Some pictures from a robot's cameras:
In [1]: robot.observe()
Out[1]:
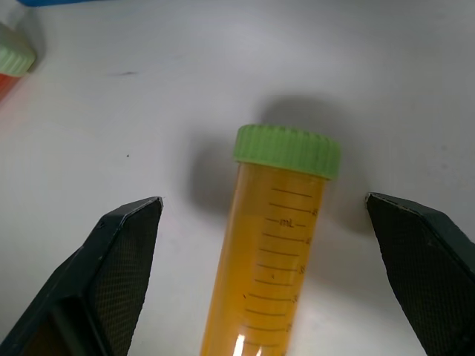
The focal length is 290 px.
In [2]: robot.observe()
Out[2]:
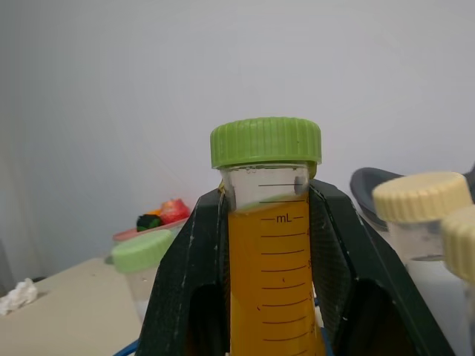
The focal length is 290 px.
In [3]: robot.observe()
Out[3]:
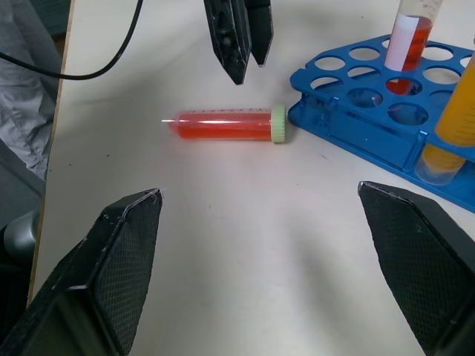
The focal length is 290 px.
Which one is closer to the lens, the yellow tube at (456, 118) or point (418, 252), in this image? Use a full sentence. Between point (418, 252) and the yellow tube at (456, 118), the nearer to the camera turns out to be point (418, 252).
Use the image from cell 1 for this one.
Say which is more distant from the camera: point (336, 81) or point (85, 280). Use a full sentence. Looking at point (336, 81) and point (85, 280), the one further back is point (336, 81).
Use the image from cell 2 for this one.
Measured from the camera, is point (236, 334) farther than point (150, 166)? no
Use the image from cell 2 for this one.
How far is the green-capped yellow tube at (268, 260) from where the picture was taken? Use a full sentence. The distance between the lens and the green-capped yellow tube at (268, 260) is 81 mm.
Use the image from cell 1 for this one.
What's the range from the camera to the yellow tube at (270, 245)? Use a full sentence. The picture puts the yellow tube at (270, 245) at a depth of 91 mm.
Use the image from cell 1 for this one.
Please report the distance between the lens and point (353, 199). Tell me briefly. The camera sees point (353, 199) at a depth of 103 mm.
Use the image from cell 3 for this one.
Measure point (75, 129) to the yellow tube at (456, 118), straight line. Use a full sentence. Taking depth into account, point (75, 129) and the yellow tube at (456, 118) are 338 mm apart.
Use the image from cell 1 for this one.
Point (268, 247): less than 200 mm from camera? yes
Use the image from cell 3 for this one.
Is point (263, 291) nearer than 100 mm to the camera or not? no
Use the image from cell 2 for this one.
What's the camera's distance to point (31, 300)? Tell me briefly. The depth at point (31, 300) is 535 mm.
